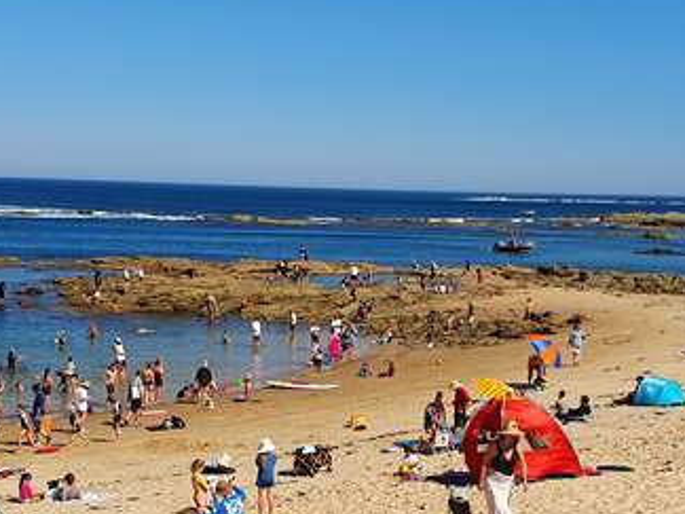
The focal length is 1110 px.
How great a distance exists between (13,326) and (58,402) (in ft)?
43.9

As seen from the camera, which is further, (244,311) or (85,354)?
(244,311)

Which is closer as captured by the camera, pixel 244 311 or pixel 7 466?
pixel 7 466

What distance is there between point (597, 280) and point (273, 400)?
3164 centimetres

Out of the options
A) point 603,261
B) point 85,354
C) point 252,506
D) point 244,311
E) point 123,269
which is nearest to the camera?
point 252,506

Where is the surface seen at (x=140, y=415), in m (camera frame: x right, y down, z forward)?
(-4.84, 3.84, 26.73)

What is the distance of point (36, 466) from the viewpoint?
2165 cm

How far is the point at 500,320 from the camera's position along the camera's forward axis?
42331mm

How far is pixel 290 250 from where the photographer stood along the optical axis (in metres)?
78.5

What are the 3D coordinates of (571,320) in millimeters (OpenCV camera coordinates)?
(8749, 2438, 41957)

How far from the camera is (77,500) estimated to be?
17393 millimetres

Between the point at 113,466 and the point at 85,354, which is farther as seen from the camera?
the point at 85,354

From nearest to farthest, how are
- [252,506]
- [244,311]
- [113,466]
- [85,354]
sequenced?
[252,506] < [113,466] < [85,354] < [244,311]

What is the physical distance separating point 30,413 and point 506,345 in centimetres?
1704

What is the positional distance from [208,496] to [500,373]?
1874cm

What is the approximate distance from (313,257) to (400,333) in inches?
1317

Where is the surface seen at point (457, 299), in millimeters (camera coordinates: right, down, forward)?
(5047, 1887, 48381)

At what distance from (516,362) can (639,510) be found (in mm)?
20583

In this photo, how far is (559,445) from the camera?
53.1 feet

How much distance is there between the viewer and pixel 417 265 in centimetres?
6471

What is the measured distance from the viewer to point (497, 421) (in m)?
15.6

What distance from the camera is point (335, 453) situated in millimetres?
20385

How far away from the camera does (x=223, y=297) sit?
48955mm
